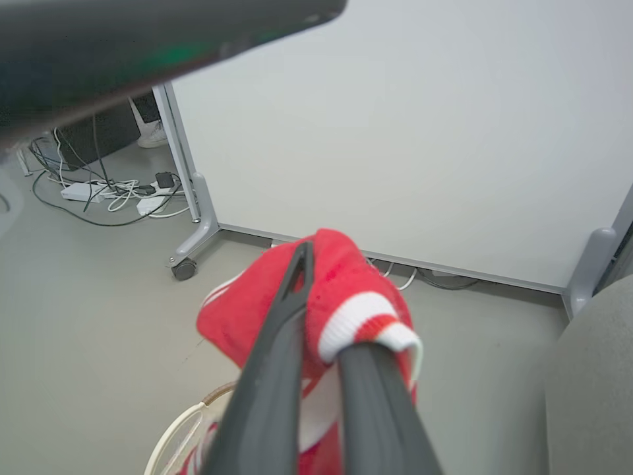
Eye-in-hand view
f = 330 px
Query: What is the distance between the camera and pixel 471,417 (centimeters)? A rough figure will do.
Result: 56
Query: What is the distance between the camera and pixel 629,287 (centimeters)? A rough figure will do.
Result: 37
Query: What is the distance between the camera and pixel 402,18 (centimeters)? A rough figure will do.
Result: 52
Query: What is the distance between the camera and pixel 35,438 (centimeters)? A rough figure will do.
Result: 58
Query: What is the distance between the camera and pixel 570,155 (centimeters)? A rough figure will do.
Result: 54
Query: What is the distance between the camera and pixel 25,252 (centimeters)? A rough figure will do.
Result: 108
